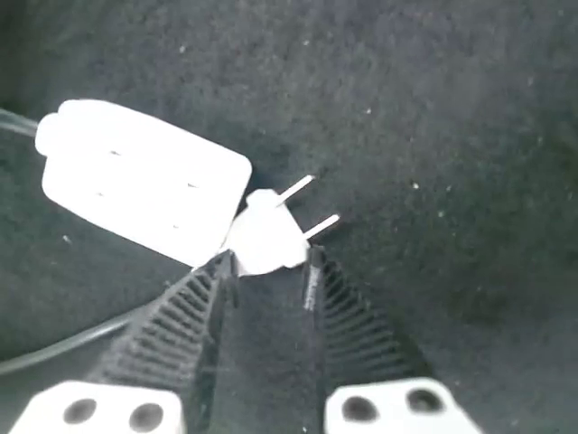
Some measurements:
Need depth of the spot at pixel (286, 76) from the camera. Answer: 10.8 centimetres
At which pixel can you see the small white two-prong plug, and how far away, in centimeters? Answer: (267, 236), 11.7 centimetres
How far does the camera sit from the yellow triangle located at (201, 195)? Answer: I can't see the yellow triangle here.
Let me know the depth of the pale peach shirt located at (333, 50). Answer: I can't spot any pale peach shirt.
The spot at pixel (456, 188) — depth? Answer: 11.5 centimetres
